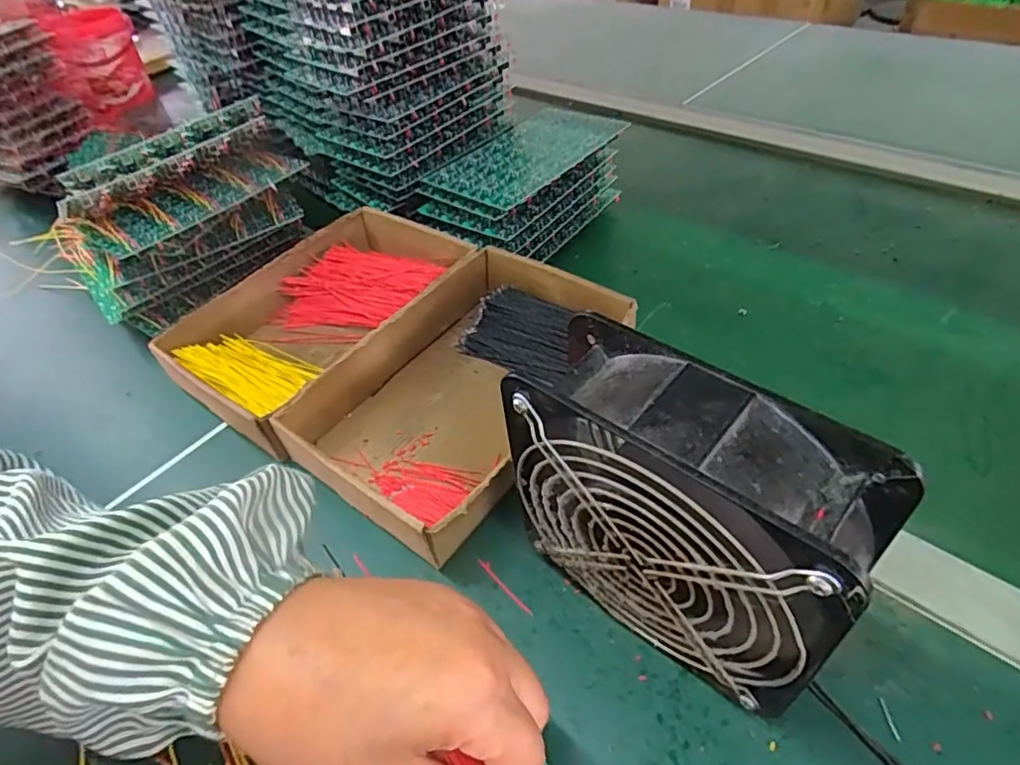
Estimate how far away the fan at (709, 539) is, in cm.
26.9
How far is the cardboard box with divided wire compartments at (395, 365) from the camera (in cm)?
45.5
